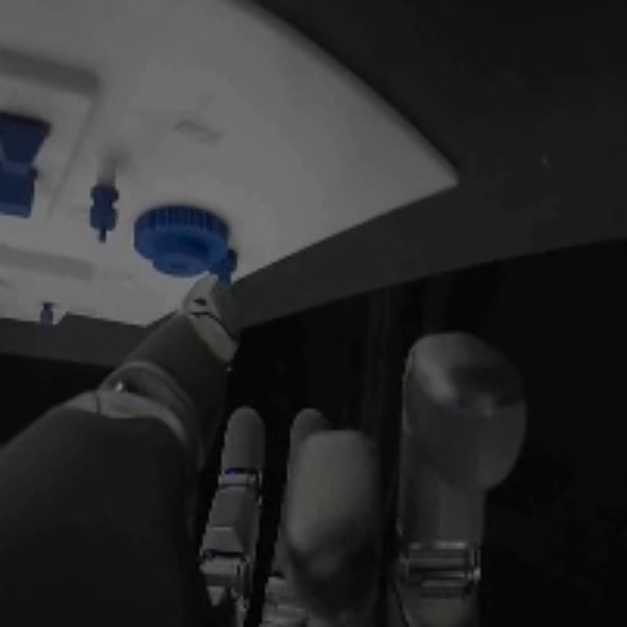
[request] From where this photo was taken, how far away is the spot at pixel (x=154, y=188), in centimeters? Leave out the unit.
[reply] 20.9
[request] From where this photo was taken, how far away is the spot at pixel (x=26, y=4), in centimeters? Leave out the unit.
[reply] 10.3
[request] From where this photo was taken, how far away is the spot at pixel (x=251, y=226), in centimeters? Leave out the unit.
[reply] 24.7
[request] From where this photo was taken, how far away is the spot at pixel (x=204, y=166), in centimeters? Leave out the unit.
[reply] 19.5
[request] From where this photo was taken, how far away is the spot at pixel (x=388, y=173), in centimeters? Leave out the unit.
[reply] 20.2
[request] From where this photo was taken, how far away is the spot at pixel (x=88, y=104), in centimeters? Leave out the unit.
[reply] 13.8
